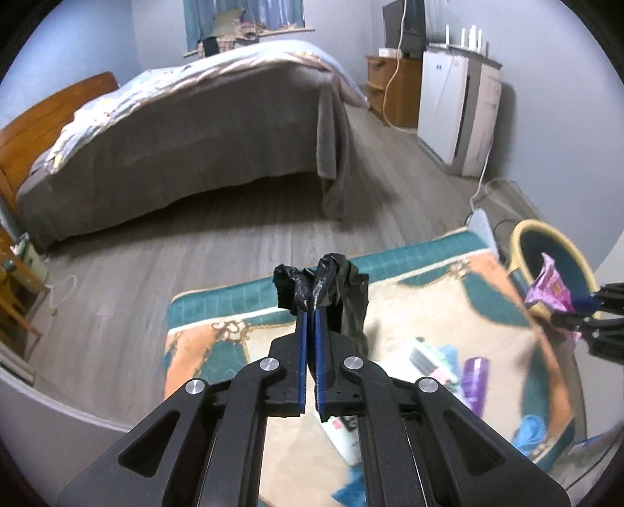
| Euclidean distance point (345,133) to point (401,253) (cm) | 44 |
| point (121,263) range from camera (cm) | 70 |
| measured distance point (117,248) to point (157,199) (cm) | 31 |
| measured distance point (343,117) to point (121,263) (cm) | 91 |
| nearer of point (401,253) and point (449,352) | point (449,352) |
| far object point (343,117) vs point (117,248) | point (117,248) |
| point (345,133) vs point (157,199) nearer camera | point (345,133) |
